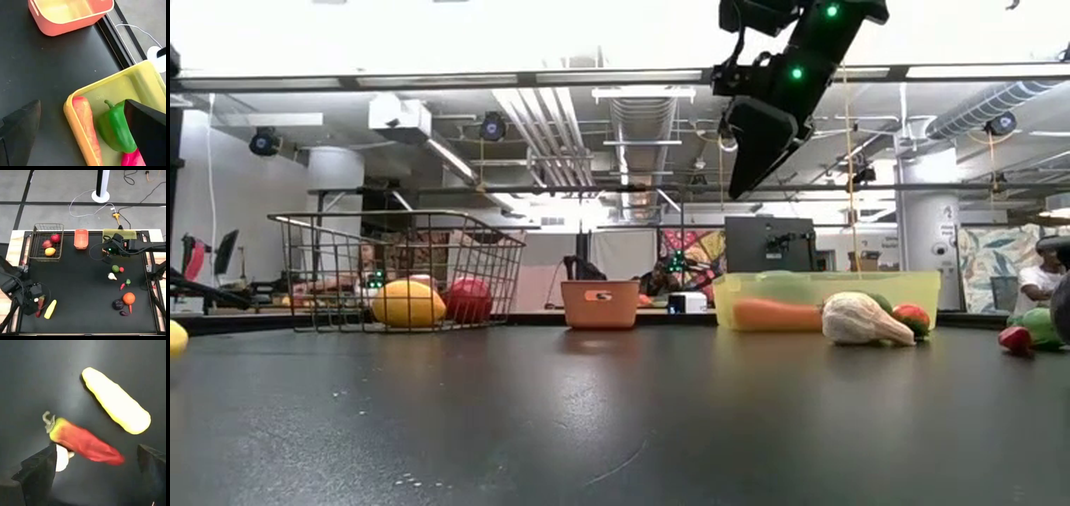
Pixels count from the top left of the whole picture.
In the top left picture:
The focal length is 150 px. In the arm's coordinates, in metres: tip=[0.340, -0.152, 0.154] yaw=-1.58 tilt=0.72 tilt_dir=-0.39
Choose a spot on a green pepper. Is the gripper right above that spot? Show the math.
Green pepper: pixel (115, 126)
Spot straight below the gripper: (49, 119)
Offset right in the picture ≈ 0.091 m
Offset up in the picture ≈ -0.013 m
Picture right, in the arm's axes = (cos(yaw), sin(yaw)) = (cos(-1.58), sin(-1.58)) = (-0.009, -1.000)
Picture up, in the arm's axes = (-sin(yaw), cos(yaw)) = (1.000, -0.009)
Move = offset right × picture right + offset up × picture up = 0.091 × (-0.009, -1.000) + (-0.013) × (1.000, -0.009) = (-0.014, -0.091) m
Target = tip + move = (0.340, -0.152) + (-0.014, -0.091) = (0.326, -0.243) m
Length of the move = √((-0.014)² + (-0.091)²) = 0.092 m
Lined up (within 0.02 m)? 0.092 ≥ 0.02, so no
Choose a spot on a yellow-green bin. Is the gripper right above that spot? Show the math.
Yellow-green bin: pixel (142, 76)
Spot straight below the gripper: (49, 119)
Offset right in the picture ≈ 0.181 m
Offset up in the picture ≈ 0.087 m
Picture right, in the arm's axes = (cos(yaw), sin(yaw)) = (cos(-1.58), sin(-1.58)) = (-0.009, -1.000)
Picture up, in the arm's axes = (-sin(yaw), cos(yaw)) = (1.000, -0.009)
Move = offset right × picture right + offset up × picture up = 0.181 × (-0.009, -1.000) + 0.087 × (1.000, -0.009) = (0.085, -0.182) m
Target = tip + move = (0.340, -0.152) + (0.085, -0.182) = (0.425, -0.334) m
Length of the move = √(0.085² + (-0.182)²) = 0.201 m
Lined up (within 0.02 m)? 0.201 ≥ 0.02, so no
